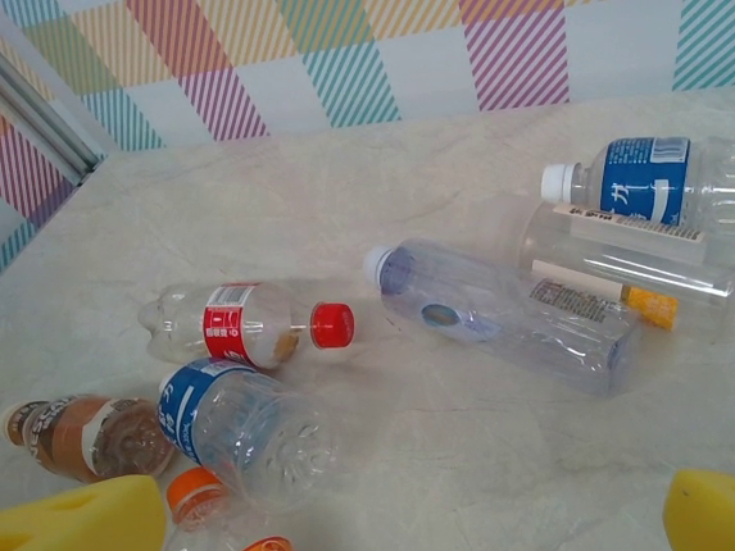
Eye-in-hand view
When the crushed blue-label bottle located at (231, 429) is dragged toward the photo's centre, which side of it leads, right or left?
Right.
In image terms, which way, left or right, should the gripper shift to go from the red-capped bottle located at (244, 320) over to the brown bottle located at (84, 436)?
Left.
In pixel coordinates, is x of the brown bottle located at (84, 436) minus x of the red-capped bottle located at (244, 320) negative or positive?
Negative.
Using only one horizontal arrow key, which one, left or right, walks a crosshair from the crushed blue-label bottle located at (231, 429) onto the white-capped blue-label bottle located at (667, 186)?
Right.
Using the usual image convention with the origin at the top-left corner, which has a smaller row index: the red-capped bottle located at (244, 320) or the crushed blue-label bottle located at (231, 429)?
The red-capped bottle.
